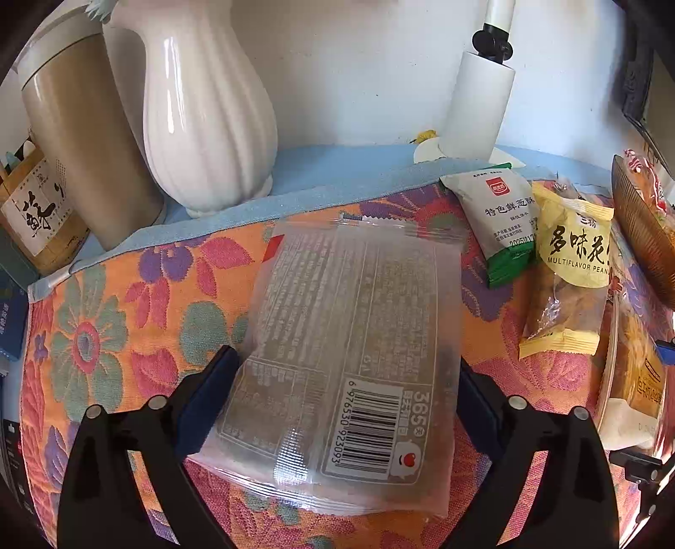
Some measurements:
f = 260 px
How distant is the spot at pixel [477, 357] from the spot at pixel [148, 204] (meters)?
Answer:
0.236
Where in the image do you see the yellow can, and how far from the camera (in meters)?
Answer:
not found
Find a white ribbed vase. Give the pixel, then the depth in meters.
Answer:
[207, 110], 0.102 metres
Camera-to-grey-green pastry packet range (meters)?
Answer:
0.120
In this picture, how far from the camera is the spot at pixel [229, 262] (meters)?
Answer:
0.134
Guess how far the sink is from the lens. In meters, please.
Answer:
sink not visible
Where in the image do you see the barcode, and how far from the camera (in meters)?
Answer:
[367, 430], 0.075 metres
